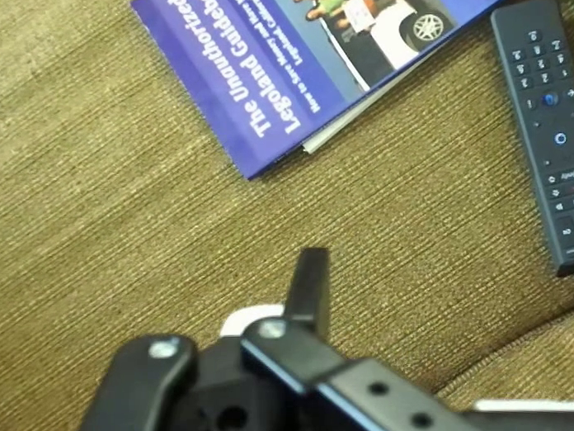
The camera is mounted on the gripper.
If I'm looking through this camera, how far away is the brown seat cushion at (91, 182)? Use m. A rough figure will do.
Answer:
0.45 meters
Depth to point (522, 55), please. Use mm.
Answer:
376 millimeters
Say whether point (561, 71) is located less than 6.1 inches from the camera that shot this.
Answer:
no
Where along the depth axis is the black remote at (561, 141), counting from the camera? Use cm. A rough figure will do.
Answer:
37 centimeters
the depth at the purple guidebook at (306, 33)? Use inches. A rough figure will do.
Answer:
16 inches
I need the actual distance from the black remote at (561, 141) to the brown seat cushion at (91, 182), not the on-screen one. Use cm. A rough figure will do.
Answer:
32 centimeters
